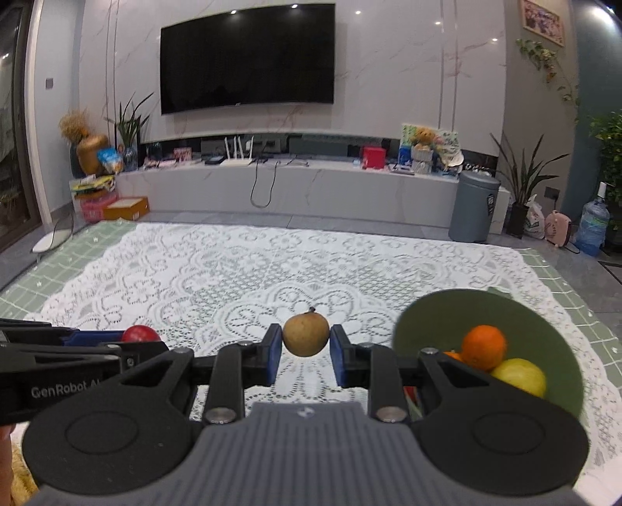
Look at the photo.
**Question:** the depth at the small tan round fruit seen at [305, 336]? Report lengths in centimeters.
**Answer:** 13.4 centimeters

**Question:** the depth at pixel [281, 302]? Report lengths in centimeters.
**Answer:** 39.7 centimeters

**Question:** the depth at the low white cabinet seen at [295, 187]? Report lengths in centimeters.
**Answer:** 172.9 centimeters

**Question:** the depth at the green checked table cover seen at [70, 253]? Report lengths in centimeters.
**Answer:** 51.4 centimeters

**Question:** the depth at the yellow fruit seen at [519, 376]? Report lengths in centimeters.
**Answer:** 19.6 centimeters

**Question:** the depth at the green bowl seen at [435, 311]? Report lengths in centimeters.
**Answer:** 27.7 centimeters

